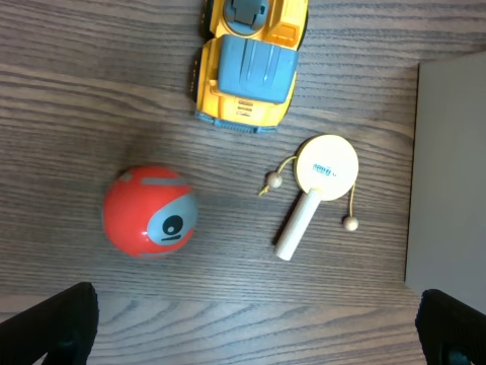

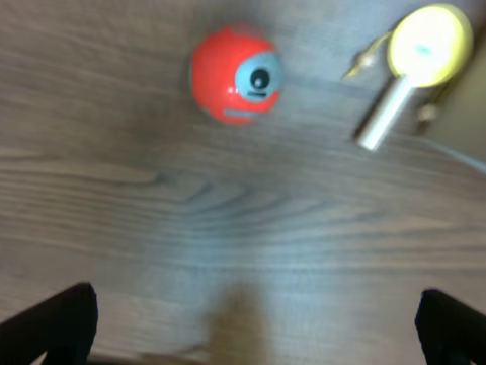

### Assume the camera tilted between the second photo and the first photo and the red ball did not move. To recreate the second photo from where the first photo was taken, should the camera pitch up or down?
Down.

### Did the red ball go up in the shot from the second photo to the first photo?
No.

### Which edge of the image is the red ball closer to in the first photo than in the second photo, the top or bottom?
Bottom.

